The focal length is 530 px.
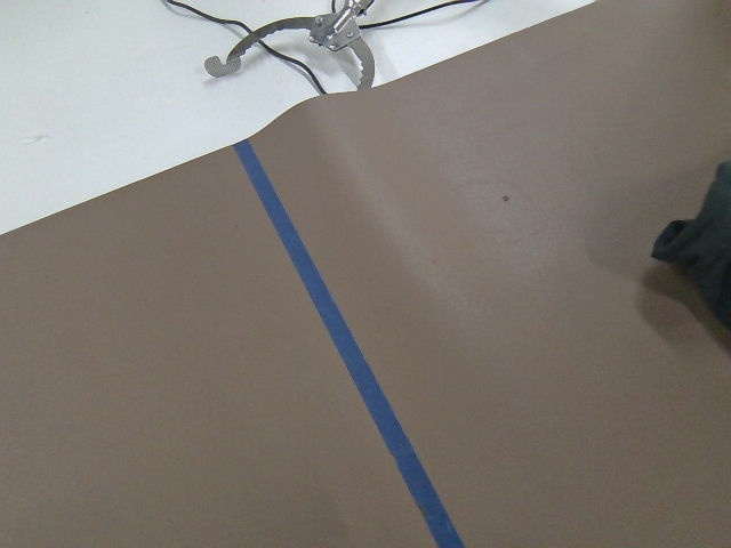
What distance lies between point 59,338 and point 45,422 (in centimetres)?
4.4

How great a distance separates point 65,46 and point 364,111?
1.288 ft

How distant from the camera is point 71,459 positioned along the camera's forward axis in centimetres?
24.6

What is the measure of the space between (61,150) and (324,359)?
14.38 inches

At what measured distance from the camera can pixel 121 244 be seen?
0.301 meters

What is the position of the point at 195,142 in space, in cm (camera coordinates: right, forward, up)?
(-15.2, 47.5, 12.1)

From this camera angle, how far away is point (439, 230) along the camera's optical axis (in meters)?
0.297

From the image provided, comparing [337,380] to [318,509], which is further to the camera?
[337,380]

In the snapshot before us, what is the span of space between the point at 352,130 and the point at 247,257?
0.106 metres

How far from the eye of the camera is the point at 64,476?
24.3 cm

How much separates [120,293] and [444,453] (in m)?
0.188

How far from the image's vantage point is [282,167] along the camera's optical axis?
1.056 ft

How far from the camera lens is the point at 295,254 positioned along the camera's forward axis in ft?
0.959

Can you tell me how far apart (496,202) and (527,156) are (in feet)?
0.131

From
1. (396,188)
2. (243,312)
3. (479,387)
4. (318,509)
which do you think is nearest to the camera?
(318,509)

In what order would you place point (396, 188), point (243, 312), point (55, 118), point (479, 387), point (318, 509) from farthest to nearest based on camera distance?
point (55, 118), point (396, 188), point (243, 312), point (479, 387), point (318, 509)

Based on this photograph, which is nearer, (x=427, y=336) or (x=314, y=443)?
(x=314, y=443)

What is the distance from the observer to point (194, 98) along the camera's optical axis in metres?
0.501

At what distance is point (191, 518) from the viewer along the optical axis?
9.14 inches

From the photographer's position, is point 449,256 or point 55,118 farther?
point 55,118

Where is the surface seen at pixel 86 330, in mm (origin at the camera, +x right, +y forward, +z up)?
(-146, 277, -28)

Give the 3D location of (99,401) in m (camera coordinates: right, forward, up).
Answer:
(-0.130, 0.259, -0.061)

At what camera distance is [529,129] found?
0.330 m
